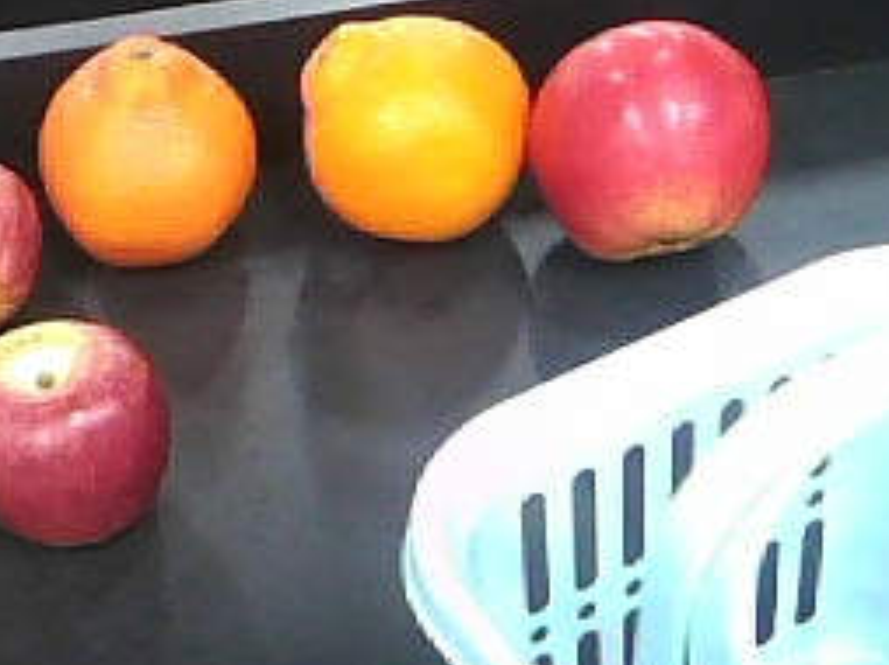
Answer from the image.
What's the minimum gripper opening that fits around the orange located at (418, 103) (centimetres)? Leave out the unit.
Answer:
8.7
